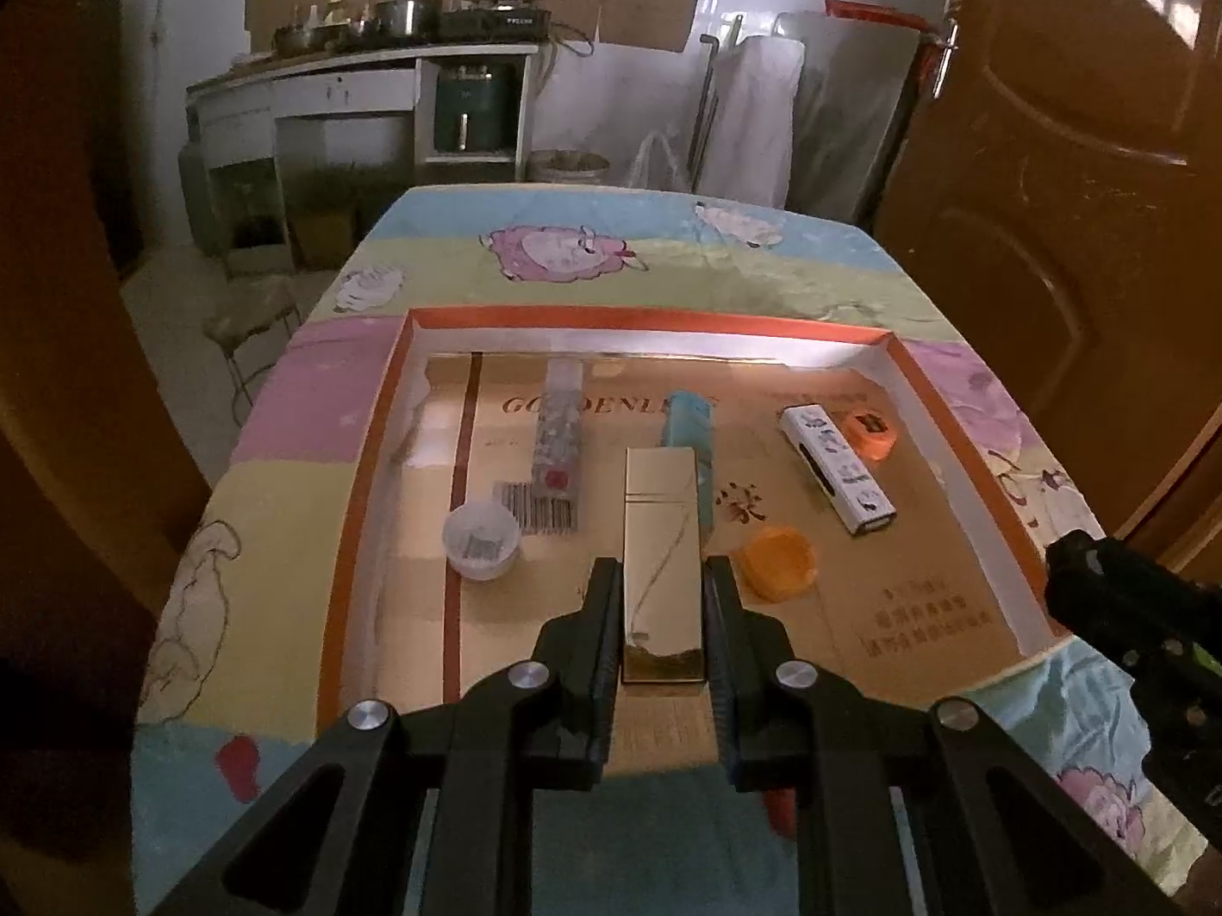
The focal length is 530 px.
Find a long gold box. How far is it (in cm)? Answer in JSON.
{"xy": [661, 557], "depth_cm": 11.9}
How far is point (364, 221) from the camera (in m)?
1.504
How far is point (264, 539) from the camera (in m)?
0.178
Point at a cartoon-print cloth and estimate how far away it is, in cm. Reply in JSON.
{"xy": [583, 257], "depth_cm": 40.2}
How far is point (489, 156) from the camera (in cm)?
140.8
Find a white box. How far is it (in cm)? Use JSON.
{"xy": [836, 470], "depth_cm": 25.0}
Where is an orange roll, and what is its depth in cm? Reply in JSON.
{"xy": [873, 434], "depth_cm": 27.4}
